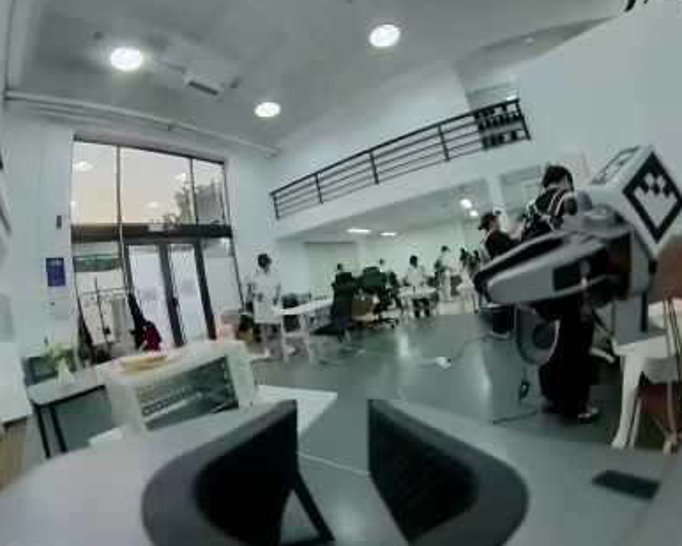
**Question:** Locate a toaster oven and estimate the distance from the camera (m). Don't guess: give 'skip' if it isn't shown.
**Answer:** 181,386, 0.87 metres

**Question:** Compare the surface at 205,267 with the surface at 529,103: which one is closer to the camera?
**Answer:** the surface at 529,103

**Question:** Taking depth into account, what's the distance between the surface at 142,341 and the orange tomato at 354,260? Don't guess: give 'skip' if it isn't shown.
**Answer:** skip

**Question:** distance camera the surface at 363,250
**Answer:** ~7.21 metres

